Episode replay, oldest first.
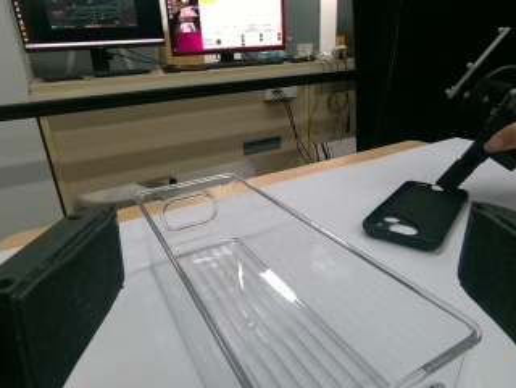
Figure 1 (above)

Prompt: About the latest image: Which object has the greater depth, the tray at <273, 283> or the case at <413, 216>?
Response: case

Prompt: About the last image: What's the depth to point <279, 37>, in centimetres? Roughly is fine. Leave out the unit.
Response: 189

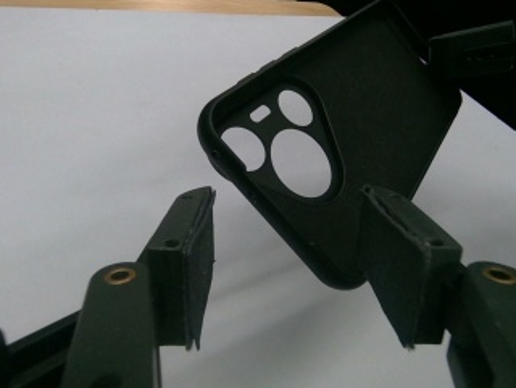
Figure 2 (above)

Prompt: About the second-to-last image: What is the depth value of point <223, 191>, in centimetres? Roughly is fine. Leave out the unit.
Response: 35

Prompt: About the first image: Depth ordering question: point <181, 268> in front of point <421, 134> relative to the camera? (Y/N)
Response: Y

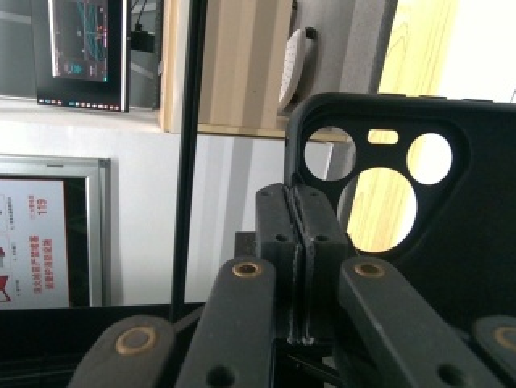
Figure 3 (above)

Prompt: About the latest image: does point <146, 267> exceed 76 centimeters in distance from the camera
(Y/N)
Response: Y

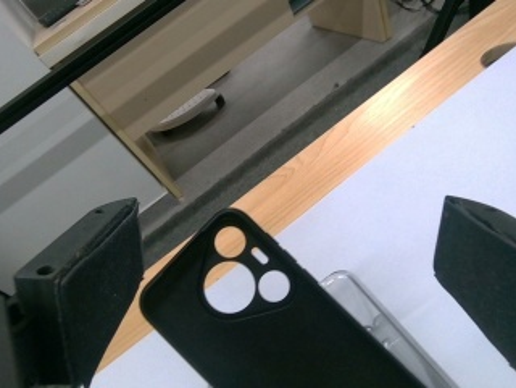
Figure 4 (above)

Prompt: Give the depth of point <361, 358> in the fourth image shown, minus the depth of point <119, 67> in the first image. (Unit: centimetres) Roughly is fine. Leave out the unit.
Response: -180

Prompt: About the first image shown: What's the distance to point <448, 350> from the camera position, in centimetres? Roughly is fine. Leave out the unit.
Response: 13

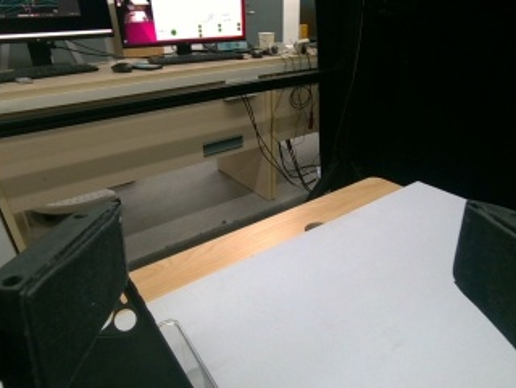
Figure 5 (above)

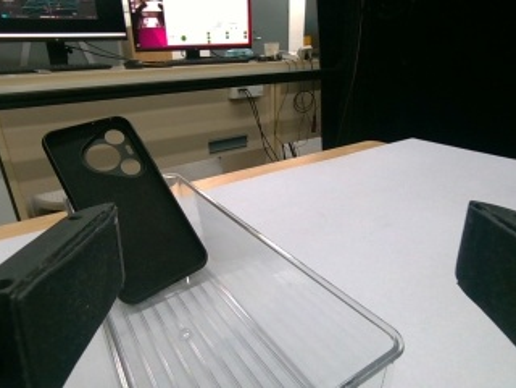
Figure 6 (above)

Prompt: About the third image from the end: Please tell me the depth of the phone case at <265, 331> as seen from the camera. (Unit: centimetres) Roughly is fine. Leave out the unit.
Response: 19

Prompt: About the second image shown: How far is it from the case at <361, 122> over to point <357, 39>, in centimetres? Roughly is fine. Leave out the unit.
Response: 5

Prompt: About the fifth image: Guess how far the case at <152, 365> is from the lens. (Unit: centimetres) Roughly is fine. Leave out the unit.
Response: 28

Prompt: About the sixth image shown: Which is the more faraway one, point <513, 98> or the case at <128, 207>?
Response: point <513, 98>

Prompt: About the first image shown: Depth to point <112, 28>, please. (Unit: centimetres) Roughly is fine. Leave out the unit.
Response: 160

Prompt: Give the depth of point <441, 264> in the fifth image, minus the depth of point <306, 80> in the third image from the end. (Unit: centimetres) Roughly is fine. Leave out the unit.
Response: -122

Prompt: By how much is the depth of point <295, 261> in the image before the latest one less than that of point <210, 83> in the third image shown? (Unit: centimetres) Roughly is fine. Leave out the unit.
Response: 74

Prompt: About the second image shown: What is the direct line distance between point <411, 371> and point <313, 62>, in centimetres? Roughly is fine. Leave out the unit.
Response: 17

